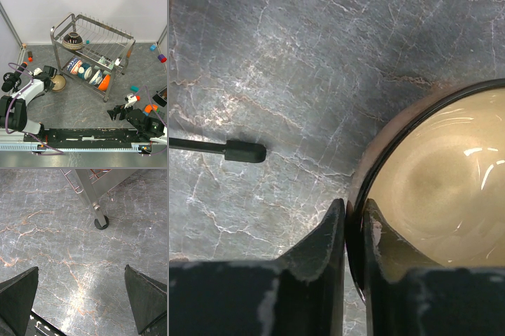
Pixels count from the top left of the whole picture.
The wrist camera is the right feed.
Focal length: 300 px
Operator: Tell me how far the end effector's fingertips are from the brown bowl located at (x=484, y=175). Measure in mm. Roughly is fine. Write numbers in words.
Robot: seventy-seven millimetres
